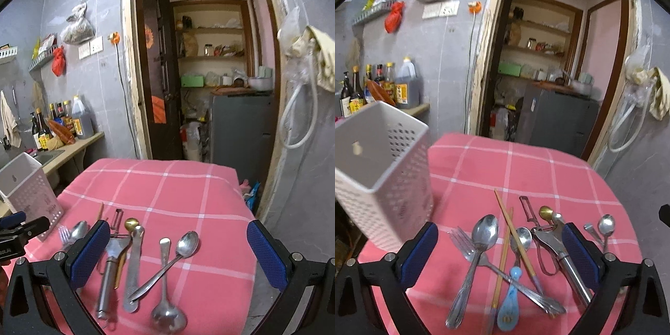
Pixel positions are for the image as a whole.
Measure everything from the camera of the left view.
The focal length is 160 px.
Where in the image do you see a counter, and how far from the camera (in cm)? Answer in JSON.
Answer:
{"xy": [84, 145], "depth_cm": 72.7}

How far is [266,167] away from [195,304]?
0.865 m

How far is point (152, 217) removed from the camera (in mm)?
294

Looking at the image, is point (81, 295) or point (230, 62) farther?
point (230, 62)

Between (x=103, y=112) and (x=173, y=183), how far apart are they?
662mm

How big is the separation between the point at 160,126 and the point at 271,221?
1292mm

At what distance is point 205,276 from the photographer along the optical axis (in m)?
0.173

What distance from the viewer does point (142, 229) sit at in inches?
10.79

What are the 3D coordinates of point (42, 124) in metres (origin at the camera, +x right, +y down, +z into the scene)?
(-0.746, -0.261, 0.723)

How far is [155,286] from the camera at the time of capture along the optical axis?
6.75 inches

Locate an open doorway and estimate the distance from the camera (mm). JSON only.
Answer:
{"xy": [215, 103], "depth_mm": 947}

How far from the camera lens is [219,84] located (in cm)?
161.5

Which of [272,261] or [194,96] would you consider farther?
[194,96]

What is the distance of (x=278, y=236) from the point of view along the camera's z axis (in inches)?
29.11

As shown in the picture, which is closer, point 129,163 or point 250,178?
point 129,163

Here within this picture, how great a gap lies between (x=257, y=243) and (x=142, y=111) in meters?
0.793

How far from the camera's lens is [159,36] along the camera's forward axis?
1.146 metres

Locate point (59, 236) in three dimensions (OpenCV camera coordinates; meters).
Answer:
(-0.236, 0.145, 0.269)

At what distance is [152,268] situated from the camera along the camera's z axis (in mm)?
200
